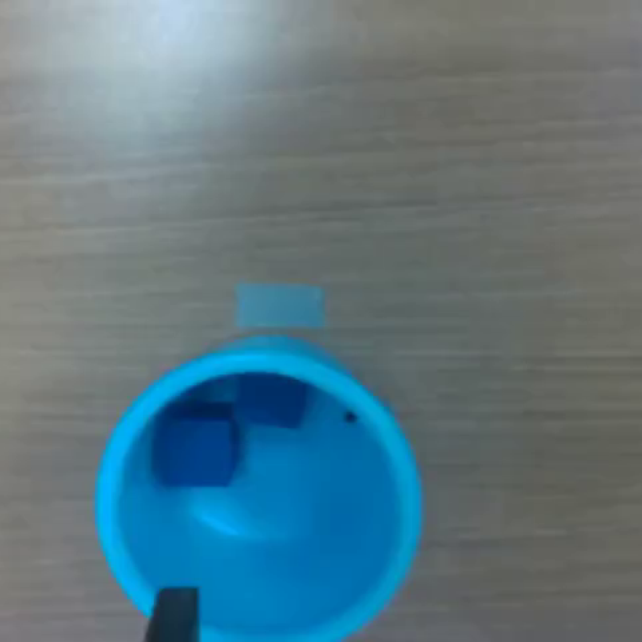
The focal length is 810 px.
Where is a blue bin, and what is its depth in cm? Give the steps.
Location: (387, 535)
Edge pixels: (96, 488), (420, 488)
Span in pixels = 420 - 96 = 324 px
Real span: about 10.0 cm
Distance = focal length * real span / span in pixels = 810 * 10.0 / 324 = 25.0 cm
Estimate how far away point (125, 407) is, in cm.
32.3
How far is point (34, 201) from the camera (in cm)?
30.9
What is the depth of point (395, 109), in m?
0.297
